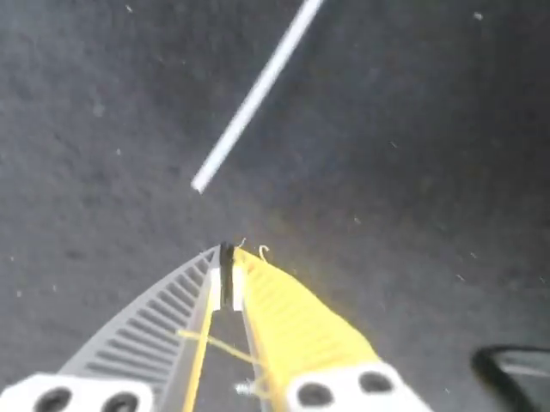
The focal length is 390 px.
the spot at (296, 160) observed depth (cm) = 14.3
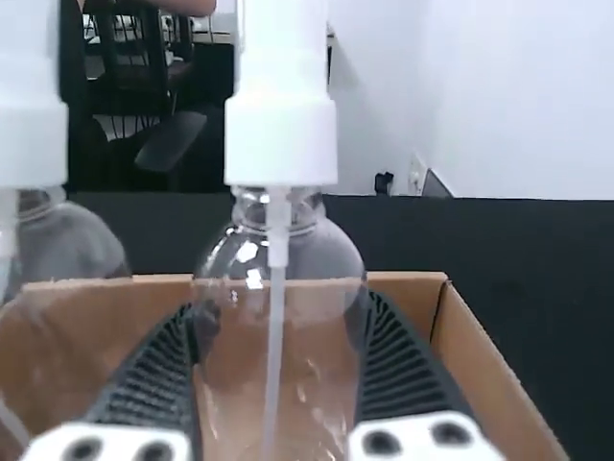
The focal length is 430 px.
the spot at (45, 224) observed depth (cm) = 9.8
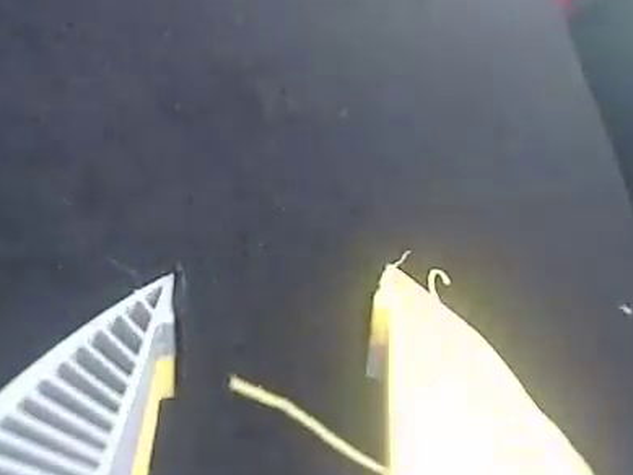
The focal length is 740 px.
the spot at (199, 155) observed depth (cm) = 23.5
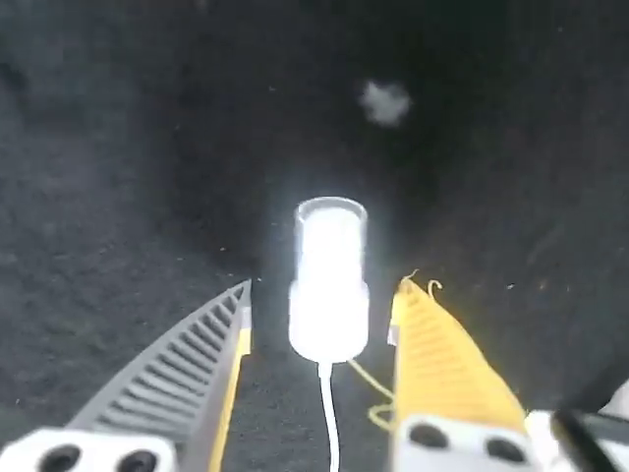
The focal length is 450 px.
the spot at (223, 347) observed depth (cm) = 10.0
